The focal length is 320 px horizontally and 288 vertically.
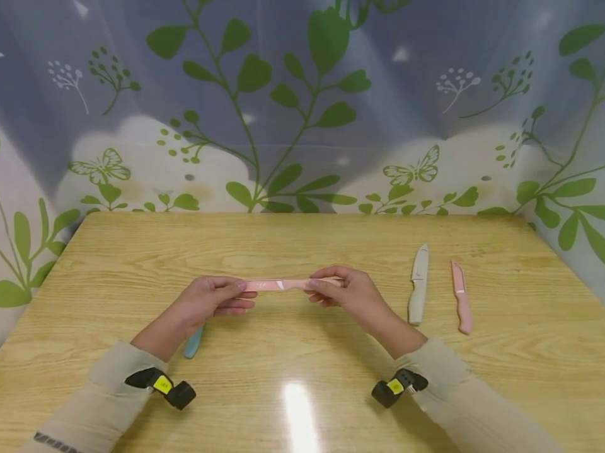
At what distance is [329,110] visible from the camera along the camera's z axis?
0.505 m

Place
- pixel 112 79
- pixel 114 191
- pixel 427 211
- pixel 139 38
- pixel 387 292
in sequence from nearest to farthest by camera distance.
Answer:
pixel 139 38 → pixel 112 79 → pixel 387 292 → pixel 114 191 → pixel 427 211

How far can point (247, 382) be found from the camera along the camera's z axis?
1.443 feet

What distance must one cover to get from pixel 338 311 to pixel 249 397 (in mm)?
201

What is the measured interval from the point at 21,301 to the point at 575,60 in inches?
37.43

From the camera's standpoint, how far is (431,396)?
0.368 m

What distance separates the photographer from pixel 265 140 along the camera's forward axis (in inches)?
21.72

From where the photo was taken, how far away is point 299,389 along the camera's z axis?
1.439 feet

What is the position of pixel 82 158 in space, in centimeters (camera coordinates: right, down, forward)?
(-42.7, -14.8, 58.2)

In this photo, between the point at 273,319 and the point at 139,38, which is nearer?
the point at 139,38

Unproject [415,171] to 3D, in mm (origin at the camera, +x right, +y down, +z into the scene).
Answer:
(212, -116, 622)

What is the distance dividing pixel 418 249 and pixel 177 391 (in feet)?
1.687

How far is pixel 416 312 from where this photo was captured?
1.777 feet

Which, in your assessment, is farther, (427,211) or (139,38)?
(427,211)

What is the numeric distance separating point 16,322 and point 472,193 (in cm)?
89.1

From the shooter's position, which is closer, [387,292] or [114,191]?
[387,292]

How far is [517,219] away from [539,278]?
193 millimetres

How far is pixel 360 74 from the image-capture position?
1.558 ft

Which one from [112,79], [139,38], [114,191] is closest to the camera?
[139,38]

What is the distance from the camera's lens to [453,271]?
63.0 centimetres

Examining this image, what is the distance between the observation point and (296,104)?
49.5 centimetres

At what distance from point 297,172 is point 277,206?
11.6cm

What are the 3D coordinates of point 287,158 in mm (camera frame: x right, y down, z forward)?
(-29, -141, 588)
